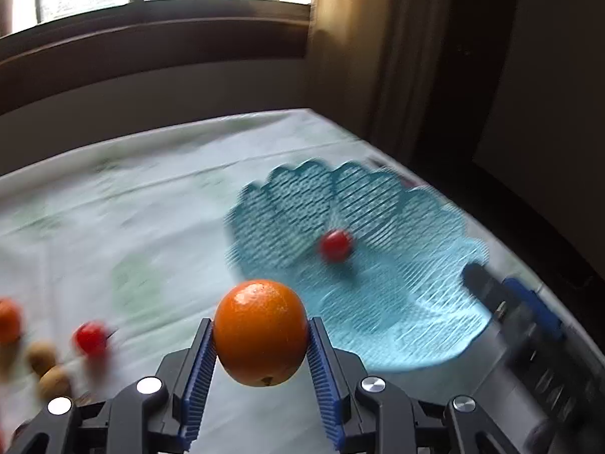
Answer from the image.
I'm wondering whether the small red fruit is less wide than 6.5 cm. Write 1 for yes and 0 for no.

1

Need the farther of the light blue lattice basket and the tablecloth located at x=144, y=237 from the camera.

tablecloth

